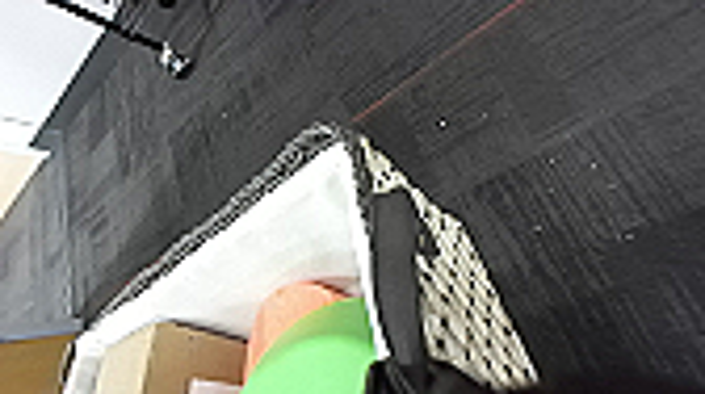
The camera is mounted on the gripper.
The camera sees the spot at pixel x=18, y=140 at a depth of 175 cm.
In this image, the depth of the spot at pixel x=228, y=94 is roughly 105 cm.
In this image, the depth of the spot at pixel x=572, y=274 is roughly 51 cm.
